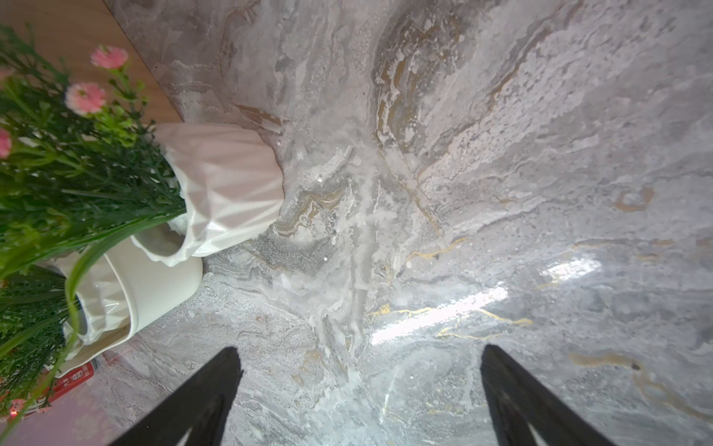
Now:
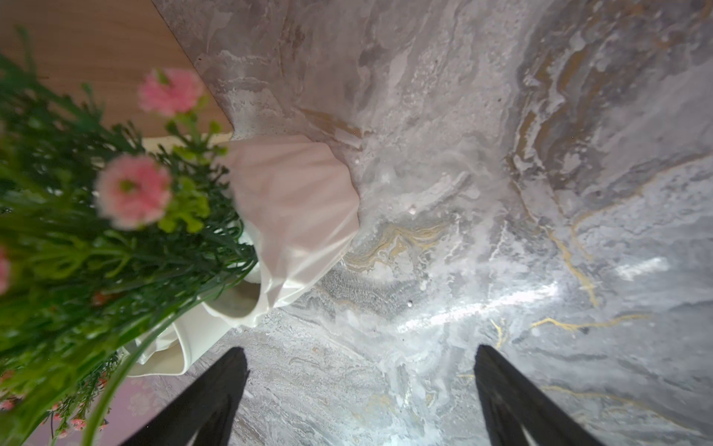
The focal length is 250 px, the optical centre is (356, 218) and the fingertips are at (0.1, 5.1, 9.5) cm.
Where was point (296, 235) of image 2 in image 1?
[219, 186]
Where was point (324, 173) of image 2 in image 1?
[249, 148]
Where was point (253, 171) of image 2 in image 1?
[186, 138]
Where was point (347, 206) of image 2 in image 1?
[270, 176]
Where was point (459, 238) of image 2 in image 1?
[352, 197]
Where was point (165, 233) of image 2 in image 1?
[109, 158]
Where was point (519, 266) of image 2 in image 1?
[391, 214]
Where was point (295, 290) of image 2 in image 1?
[220, 233]
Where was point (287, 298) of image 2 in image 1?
[214, 241]
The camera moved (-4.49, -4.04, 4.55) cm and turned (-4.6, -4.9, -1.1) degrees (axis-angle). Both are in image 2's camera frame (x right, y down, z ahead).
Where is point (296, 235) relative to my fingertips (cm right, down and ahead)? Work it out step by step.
Match in image 1: (219, 186)
Lens distortion: small
With the camera's turn undone = (219, 186) rotated by (4.6, 4.9, 1.1) degrees = (245, 165)
Parallax in y = 165 - 235 = -70 px
Pixels from centre = 165 - 218 = -53 px
Depth = (focal length * move down - pixels from centre * move ahead) / parallax = (250 * (-4.04) - (-53) * 4.55) / (-70) = (-1010 - (-241.15)) / (-70) = -768.85 / (-70) = 11.0 cm
Right of the camera = (x - centre x) * depth / focal length = (296 - 356) * 11.0 / 250 = -2.6 cm
Down from the camera = (y - centre y) * depth / focal length = (235 - 218) * 11.0 / 250 = 0.7 cm
Offset = (right, down, depth) - fingertips = (-2.6, 0.7, 11.0) - (0.1, 5.1, 9.5) = (-2.7, -4.4, 1.5) cm
Is that point where the fingertips would close? no
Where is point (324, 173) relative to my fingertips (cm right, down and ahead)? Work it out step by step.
Match in image 1: (249, 148)
Lens distortion: small
With the camera's turn undone = (249, 148) rotated by (4.6, 4.9, 1.1) degrees = (273, 127)
Parallax in x = 273 - 324 = -51 px
Pixels from centre = 273 - 356 = -83 px
Depth = (focal length * move right - pixels from centre * move ahead) / parallax = (250 * (-4.49) - (-83) * 4.55) / (-51) = (-1122.5 - (-377.65)) / (-51) = -744.85 / (-51) = 14.6 cm
Right of the camera = (x - centre x) * depth / focal length = (324 - 356) * 14.6 / 250 = -1.9 cm
Down from the camera = (y - centre y) * depth / focal length = (173 - 218) * 14.6 / 250 = -2.6 cm
Offset = (right, down, depth) - fingertips = (-1.9, -2.6, 14.6) - (0.1, 5.1, 9.5) = (-2.0, -7.7, 5.1) cm
Is that point where the fingertips would close? no
